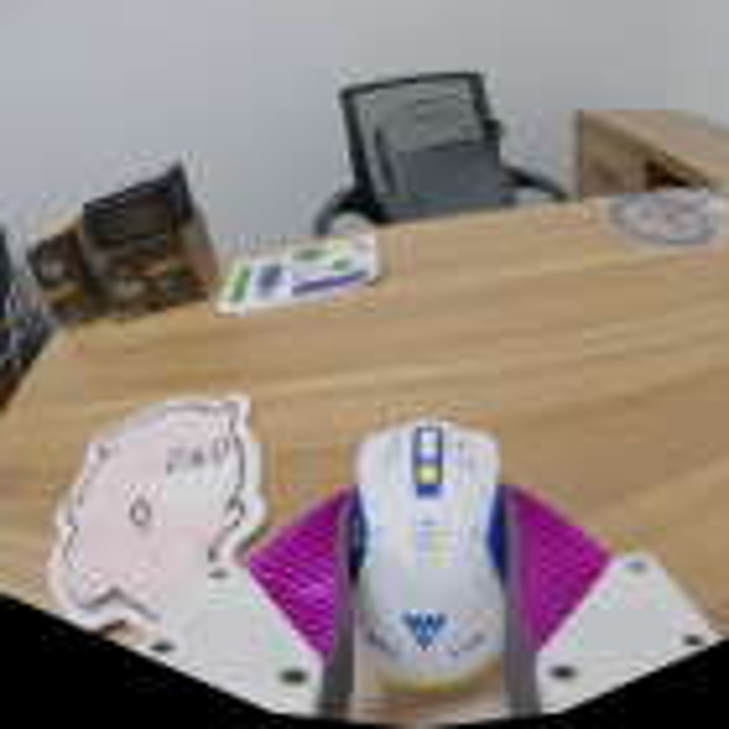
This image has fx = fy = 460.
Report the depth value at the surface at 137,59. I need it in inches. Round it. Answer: Approximately 52 in
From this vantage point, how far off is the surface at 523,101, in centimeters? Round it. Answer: Approximately 144 cm
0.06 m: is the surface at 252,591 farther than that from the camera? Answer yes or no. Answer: Yes
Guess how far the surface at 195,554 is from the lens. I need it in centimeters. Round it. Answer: Approximately 27 cm
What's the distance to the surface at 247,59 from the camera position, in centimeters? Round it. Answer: Approximately 135 cm
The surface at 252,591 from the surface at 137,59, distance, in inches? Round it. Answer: Approximately 76 in
